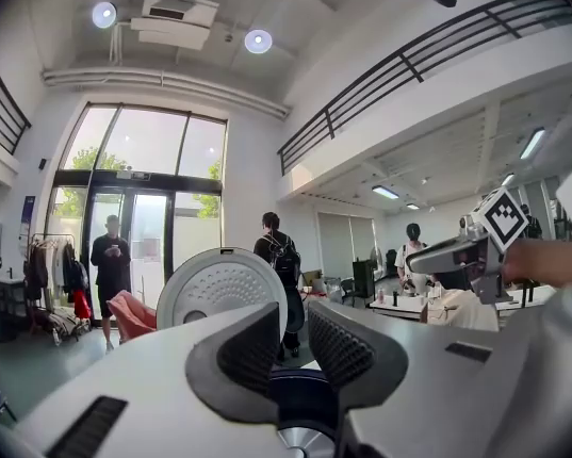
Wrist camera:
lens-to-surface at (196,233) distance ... 9.3 ft
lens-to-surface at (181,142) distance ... 9.2 ft
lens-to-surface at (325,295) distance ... 9.3 ft
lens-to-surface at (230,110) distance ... 10.7 ft
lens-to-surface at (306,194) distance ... 13.0 ft
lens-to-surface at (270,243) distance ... 5.3 ft
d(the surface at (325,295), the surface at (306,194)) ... 7.9 ft
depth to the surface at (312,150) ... 9.4 ft
